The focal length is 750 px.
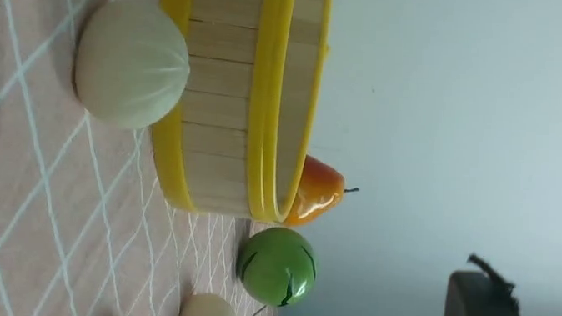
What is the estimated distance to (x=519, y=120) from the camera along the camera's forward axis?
2.848 feet

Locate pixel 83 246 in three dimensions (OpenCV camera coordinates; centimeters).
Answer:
(-7.5, 3.3, 28.5)

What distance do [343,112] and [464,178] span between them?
171 mm

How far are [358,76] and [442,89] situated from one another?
9.6 cm

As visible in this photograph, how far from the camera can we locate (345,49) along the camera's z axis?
2.796 ft

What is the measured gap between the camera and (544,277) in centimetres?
98.6

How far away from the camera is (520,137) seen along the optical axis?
88.0cm

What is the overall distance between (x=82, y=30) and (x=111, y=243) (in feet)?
0.332

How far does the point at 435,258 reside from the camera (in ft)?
3.270

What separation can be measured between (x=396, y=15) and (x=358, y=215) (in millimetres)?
279

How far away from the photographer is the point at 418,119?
0.885 meters

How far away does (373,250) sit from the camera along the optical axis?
3.300 ft

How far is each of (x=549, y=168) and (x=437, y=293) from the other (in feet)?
0.792

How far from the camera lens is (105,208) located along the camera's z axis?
0.301 m

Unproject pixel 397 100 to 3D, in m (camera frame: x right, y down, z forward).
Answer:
(0.135, -0.067, 0.876)

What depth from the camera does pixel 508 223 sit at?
94.9 cm

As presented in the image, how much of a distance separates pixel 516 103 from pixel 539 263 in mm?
240

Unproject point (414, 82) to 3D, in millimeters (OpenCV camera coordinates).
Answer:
(153, -87, 861)
